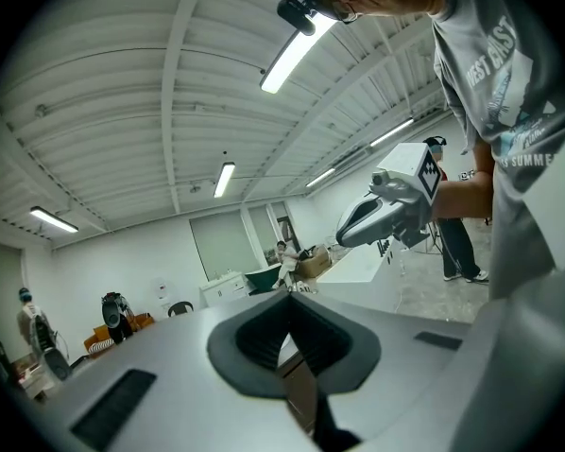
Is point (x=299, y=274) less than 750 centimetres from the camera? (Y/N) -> Y
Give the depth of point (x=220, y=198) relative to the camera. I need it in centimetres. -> 380.6 centimetres
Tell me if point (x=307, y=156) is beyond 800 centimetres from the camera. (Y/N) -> N
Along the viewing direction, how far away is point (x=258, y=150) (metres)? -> 2.408 metres
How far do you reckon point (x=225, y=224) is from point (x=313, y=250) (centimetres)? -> 261.5 centimetres
